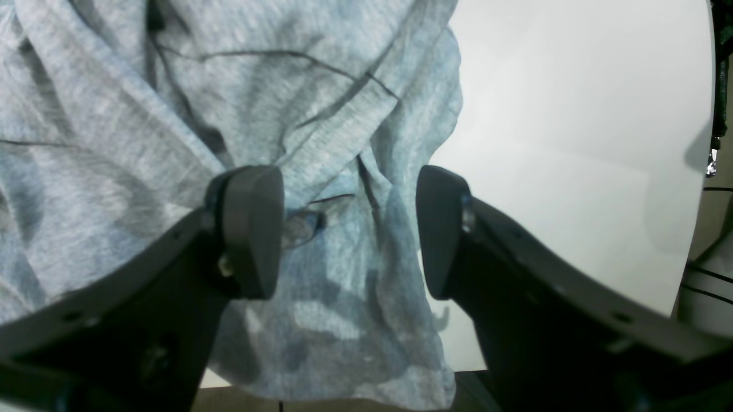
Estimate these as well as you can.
Operator: which one closer to camera, the point at [465, 95] or the point at [588, 264]?
Robot: I'd say the point at [465, 95].
Operator: Estimate how far from the lens the point at [700, 131] is. (Unit: cm)
Robot: The point at [700, 131] sits about 21.6 cm away.
Operator: How far does the point at [523, 138] lie from the point of view of this shot (cm)?
Robot: Close to 19.0 cm.
